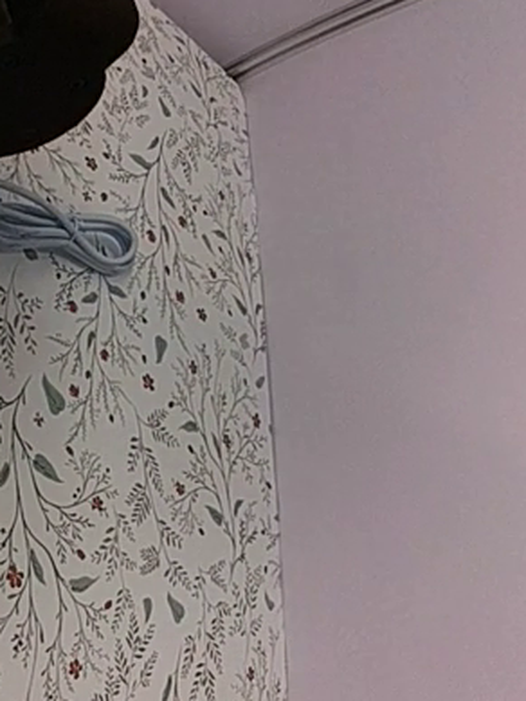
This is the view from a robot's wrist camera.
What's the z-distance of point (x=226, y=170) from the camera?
around 86.2 centimeters
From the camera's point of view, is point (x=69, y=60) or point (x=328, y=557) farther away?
point (x=328, y=557)
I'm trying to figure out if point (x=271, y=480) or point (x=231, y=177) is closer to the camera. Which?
point (x=271, y=480)
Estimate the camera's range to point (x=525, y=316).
around 64.1 centimeters
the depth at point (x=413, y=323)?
around 71.3 centimeters
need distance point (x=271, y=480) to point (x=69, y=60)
around 62.8 centimeters
